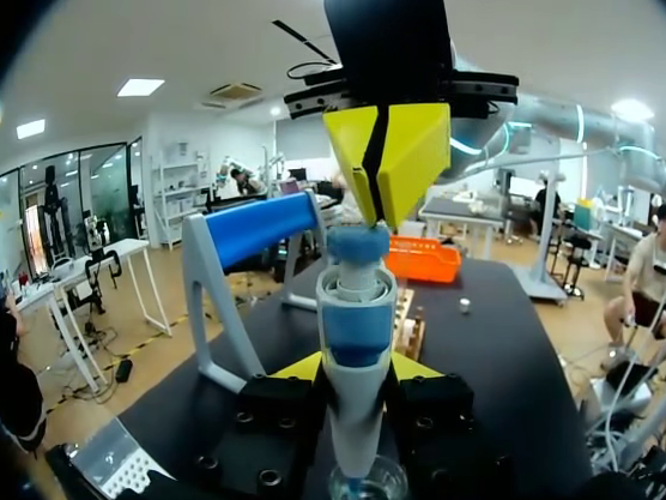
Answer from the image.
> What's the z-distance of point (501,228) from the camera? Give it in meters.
4.348
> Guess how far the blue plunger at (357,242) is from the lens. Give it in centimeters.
7.5
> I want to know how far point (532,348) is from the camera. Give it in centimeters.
36.9
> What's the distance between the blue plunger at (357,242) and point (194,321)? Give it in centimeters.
34.5
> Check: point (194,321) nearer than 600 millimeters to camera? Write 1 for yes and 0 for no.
1
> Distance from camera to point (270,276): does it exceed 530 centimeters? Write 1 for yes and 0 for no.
0
